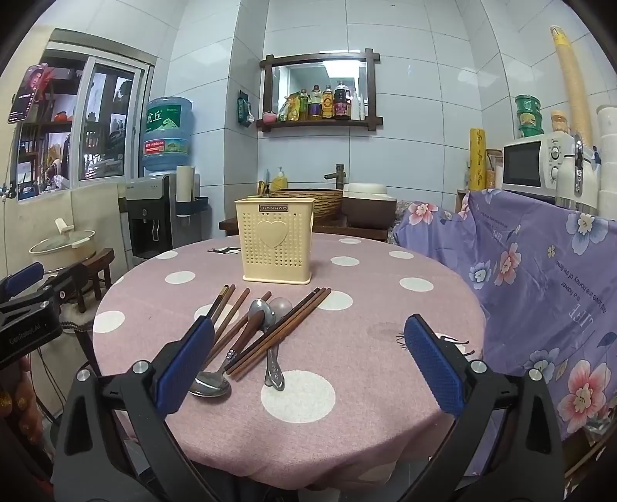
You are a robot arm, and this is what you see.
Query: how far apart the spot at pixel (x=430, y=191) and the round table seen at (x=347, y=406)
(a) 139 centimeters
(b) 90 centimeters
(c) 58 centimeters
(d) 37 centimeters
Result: (a) 139 centimeters
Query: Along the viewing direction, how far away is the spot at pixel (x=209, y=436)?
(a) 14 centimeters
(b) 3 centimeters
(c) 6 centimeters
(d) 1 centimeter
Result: (a) 14 centimeters
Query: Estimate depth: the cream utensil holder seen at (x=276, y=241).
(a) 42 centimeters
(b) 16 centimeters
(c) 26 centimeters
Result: (a) 42 centimeters
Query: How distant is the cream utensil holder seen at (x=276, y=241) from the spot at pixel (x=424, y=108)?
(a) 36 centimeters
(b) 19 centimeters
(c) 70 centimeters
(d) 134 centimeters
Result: (d) 134 centimeters
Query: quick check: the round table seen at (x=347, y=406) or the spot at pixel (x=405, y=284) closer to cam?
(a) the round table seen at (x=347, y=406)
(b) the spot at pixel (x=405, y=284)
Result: (a) the round table seen at (x=347, y=406)
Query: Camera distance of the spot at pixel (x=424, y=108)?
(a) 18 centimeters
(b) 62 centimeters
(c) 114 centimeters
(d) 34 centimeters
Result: (c) 114 centimeters
